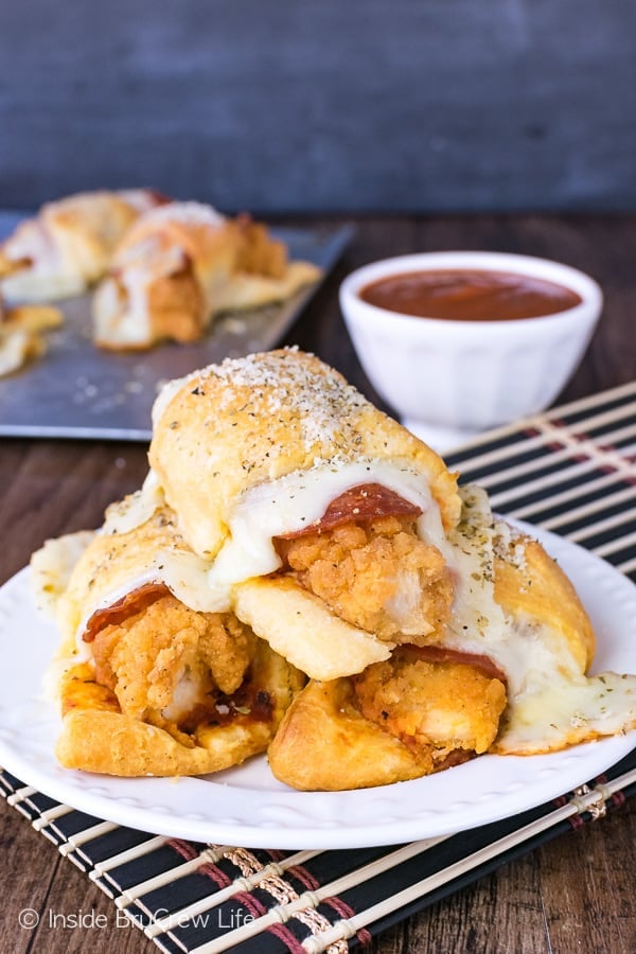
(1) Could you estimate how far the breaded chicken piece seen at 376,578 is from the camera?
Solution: 449 mm
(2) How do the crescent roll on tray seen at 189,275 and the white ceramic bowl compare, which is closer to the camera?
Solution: the white ceramic bowl
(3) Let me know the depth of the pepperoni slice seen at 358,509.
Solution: 459 mm
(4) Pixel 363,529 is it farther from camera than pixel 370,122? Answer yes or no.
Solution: no
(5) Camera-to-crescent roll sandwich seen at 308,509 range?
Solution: 460 mm
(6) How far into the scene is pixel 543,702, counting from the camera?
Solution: 471 mm
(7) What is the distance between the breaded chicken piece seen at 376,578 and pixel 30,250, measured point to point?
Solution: 567 mm
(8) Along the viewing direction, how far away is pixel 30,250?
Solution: 971 mm
